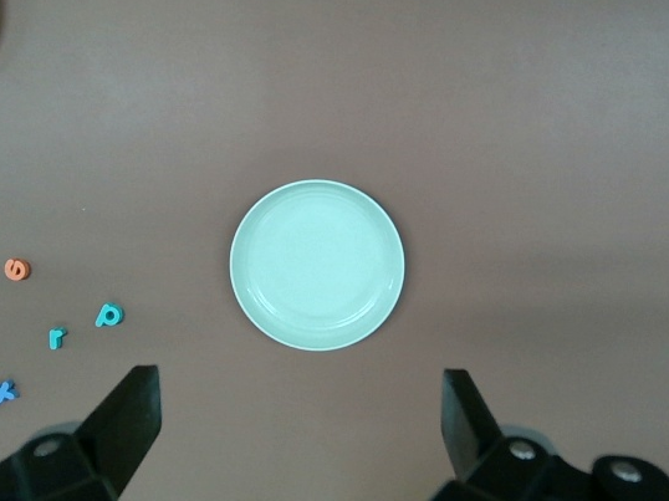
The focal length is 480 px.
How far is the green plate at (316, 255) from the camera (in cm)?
54.9
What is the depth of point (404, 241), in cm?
56.4
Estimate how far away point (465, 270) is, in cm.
56.5
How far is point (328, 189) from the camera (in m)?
0.546
